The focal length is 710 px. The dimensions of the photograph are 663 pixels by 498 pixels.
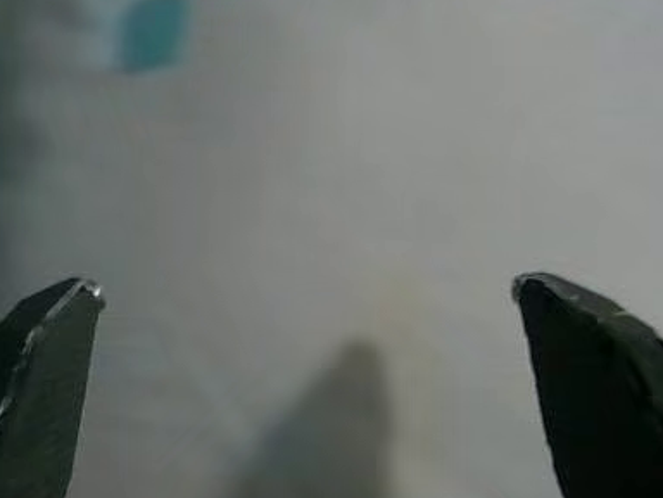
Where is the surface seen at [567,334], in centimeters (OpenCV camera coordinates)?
(3.1, 1.1, 9.8)

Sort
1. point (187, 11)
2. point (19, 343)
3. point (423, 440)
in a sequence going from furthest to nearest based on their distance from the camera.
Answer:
point (187, 11)
point (423, 440)
point (19, 343)

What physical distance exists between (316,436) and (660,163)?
91 millimetres

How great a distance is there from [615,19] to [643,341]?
0.104 m

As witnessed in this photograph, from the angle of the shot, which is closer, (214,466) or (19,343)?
(19,343)

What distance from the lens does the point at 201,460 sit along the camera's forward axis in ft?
0.459

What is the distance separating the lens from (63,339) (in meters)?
0.091

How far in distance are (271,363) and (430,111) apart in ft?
0.214

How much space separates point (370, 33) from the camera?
0.166 metres

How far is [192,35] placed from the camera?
178mm

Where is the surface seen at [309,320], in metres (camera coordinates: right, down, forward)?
(-0.005, 0.015, 0.147)

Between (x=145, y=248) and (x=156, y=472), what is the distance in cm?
4.9

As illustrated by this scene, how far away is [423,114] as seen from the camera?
15.9cm

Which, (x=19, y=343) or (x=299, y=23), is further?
(x=299, y=23)

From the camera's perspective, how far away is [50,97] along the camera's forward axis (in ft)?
0.605

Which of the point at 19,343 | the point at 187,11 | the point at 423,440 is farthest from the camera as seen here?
the point at 187,11

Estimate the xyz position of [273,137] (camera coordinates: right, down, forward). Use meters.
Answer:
(-0.013, -0.025, 0.160)

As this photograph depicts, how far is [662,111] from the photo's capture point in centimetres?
15.7

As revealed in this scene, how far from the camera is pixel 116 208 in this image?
164mm

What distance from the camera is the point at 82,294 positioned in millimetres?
101

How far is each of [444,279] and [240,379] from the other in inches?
1.82
